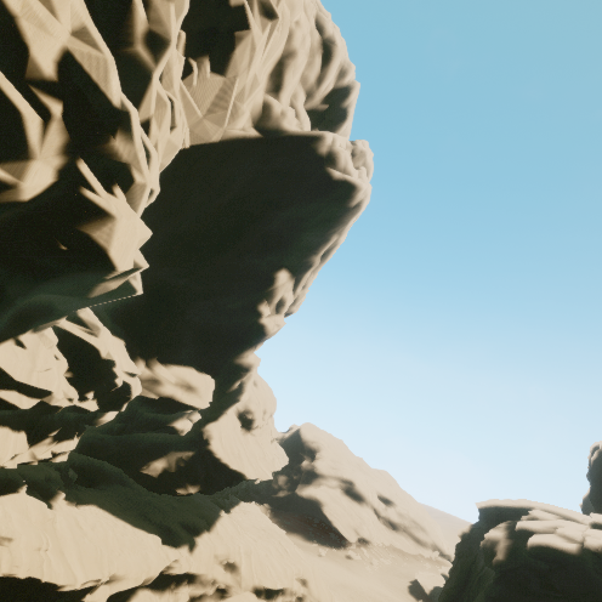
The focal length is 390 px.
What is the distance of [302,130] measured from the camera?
26.9 metres

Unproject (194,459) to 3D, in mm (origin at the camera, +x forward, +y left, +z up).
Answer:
(30865, 8703, -12795)

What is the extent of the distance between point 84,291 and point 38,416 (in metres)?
8.27

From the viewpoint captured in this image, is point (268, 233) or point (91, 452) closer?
point (268, 233)

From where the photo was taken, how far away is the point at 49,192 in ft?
27.6

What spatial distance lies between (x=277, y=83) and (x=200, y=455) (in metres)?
28.0

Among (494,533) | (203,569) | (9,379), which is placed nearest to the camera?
(9,379)

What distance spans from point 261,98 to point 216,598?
3495 centimetres

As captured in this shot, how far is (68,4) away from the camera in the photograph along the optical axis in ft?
25.9

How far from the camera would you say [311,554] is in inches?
2579

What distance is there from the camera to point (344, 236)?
115 ft

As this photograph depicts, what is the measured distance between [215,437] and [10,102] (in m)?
29.9

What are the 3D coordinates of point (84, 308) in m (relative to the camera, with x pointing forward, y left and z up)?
(15.69, 9.08, -0.32)

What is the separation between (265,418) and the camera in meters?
40.7

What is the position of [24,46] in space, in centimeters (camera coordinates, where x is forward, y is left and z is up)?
(703, 520, 477)

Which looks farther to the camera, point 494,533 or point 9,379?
point 494,533

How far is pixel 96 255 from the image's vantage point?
861 centimetres

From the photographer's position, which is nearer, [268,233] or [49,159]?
[49,159]

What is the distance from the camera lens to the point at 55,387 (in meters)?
13.7

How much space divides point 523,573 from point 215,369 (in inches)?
1035

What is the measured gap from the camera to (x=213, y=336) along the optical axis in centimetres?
2937

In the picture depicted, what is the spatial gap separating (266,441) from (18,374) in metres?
30.4

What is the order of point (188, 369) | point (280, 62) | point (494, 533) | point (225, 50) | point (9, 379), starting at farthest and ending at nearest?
point (494, 533), point (188, 369), point (280, 62), point (225, 50), point (9, 379)
